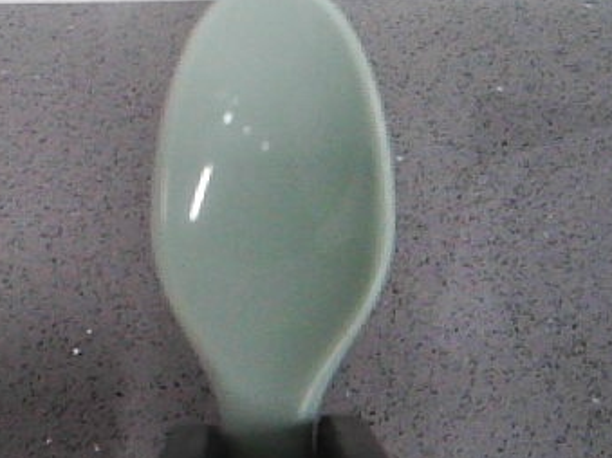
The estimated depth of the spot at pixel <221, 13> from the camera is 0.145 m.
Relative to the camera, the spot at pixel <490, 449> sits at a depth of 0.363 m.
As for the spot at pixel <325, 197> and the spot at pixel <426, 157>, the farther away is the spot at pixel <426, 157>.
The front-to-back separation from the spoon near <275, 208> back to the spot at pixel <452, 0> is 0.350 m.
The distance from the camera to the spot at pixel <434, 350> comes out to 0.384 m.
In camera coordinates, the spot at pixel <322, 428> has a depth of 0.112 m.
